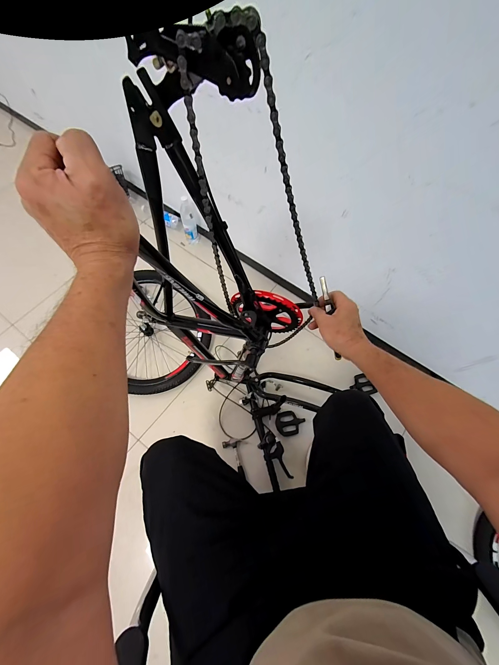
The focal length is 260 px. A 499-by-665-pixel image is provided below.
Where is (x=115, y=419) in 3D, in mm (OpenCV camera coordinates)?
(-95, 63, 173)

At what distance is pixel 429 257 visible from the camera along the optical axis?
765 millimetres

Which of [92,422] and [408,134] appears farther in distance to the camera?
[408,134]

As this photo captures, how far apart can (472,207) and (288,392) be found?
0.782 m

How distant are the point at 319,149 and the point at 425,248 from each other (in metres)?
0.402

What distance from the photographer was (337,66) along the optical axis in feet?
2.098

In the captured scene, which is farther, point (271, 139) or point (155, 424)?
point (155, 424)

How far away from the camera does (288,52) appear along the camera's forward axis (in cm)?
64.9

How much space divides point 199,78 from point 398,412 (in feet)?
1.477

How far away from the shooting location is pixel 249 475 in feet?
2.865

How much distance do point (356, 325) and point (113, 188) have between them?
387 mm

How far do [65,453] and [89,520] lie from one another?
40mm

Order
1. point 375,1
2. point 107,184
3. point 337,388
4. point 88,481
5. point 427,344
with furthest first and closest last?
point 427,344 → point 337,388 → point 375,1 → point 107,184 → point 88,481

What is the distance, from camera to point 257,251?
1.233m

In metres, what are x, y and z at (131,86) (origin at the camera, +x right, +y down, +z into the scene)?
(-0.121, -0.245, 0.285)

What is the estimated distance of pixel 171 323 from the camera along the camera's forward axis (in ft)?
2.085

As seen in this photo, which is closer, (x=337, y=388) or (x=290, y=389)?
(x=337, y=388)

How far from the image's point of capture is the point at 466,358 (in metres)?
0.961

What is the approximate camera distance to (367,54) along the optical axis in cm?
60.1

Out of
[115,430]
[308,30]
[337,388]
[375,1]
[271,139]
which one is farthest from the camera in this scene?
[337,388]

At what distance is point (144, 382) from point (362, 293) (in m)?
0.928

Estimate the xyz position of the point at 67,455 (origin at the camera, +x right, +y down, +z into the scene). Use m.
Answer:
(-0.101, 0.070, 0.134)

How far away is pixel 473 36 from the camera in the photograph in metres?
0.482
